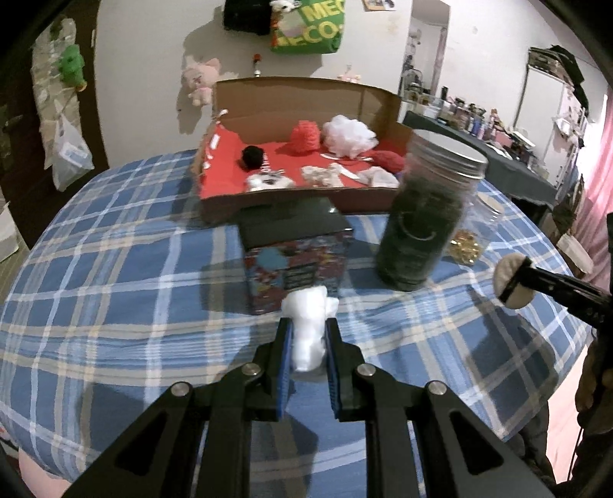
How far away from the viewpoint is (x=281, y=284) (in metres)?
0.151

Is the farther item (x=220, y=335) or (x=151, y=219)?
(x=151, y=219)

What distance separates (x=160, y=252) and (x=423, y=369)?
250 millimetres

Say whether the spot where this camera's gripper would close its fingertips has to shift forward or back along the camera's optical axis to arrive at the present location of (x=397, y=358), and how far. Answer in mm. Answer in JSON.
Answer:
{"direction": "forward", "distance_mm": 20}

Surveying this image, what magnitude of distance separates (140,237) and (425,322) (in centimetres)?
29.2

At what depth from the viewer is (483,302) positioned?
0.626ft

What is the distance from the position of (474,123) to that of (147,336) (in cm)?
182.8

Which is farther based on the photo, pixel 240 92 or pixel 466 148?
pixel 240 92

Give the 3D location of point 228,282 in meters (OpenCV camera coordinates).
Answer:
(-0.063, 0.014, 0.182)

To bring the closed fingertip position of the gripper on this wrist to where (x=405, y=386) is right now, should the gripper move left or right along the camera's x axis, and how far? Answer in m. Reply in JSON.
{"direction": "right", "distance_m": 0.036}

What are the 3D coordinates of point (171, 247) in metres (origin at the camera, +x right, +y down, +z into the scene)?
(-0.132, -0.018, 0.202)

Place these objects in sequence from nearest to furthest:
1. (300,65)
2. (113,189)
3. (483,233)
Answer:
1. (483,233)
2. (113,189)
3. (300,65)

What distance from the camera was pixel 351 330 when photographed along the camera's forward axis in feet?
0.542

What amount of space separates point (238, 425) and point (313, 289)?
0.279 feet

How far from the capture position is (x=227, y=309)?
0.165 meters

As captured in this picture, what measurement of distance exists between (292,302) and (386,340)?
83 millimetres

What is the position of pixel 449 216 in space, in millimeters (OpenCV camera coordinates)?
(98, -34, 137)

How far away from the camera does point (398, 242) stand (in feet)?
0.563

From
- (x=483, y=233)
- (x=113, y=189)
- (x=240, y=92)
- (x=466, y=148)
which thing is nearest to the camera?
(x=466, y=148)

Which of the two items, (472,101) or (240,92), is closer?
(240,92)

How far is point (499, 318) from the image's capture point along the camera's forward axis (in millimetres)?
176

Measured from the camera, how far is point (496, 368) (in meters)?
0.140

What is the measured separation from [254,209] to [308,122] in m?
0.284

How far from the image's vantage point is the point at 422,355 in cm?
15.2

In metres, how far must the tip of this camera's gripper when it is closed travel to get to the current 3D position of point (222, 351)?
0.062

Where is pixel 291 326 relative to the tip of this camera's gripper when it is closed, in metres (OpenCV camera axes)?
(-0.007, -0.005, -0.017)

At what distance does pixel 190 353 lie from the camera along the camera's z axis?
0.450 ft
